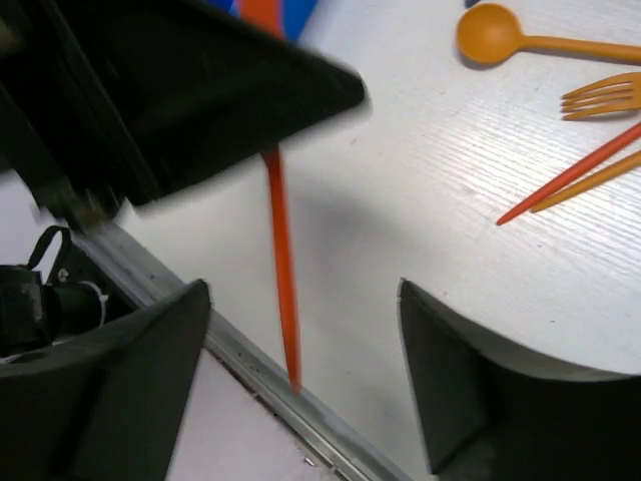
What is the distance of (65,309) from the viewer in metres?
0.393

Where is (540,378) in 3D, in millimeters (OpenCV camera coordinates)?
(34, 21, 61)

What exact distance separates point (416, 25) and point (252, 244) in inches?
9.16

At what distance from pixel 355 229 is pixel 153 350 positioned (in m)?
0.243

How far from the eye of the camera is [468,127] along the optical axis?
29.2cm

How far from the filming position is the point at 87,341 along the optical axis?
0.288 ft

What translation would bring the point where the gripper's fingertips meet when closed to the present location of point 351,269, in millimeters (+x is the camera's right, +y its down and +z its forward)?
(31, 2, 178)

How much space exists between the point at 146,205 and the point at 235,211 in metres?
0.266

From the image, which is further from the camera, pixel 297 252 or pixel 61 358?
pixel 297 252

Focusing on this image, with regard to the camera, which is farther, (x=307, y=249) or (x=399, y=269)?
(x=307, y=249)

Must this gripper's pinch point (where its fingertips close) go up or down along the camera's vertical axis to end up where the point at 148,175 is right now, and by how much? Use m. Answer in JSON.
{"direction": "up", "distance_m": 0.037}

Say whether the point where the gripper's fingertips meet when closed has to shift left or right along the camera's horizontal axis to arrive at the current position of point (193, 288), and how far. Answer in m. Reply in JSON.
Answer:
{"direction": "left", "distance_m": 0.037}

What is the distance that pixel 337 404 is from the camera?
0.325m

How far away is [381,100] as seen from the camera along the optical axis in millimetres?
323

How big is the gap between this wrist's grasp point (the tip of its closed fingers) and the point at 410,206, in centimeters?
18.2

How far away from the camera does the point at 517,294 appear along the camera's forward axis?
0.272 metres

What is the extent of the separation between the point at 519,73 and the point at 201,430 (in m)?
0.412

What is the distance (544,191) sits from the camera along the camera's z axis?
266 mm

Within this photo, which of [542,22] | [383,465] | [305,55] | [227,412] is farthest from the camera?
[227,412]

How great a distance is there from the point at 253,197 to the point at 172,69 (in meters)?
0.259

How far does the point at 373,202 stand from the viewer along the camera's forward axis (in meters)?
0.322

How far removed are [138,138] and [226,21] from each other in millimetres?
44

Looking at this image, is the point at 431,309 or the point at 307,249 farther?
the point at 307,249

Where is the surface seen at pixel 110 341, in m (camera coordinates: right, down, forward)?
(-0.047, 0.021, 0.087)

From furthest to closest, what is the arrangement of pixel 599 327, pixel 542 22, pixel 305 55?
1. pixel 542 22
2. pixel 599 327
3. pixel 305 55

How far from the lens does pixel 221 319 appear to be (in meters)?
0.383

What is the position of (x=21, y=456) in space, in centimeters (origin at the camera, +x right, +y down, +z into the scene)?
(-4.6, 3.2, 6.0)
